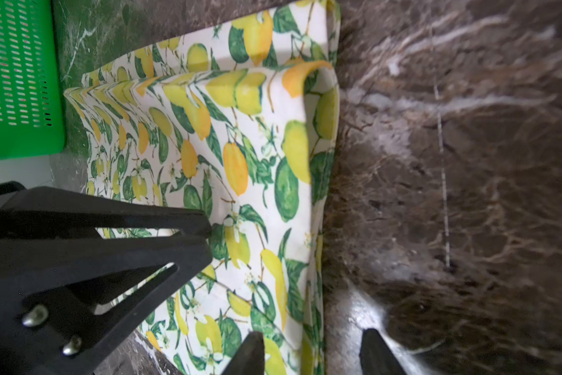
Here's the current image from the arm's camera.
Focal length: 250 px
| the cream lemon-print skirt at (209, 114) approach depth from the gripper tips | 64 millimetres |
| the cream lemon-print skirt at (209, 114) left/right from fingers | left 49 millimetres |
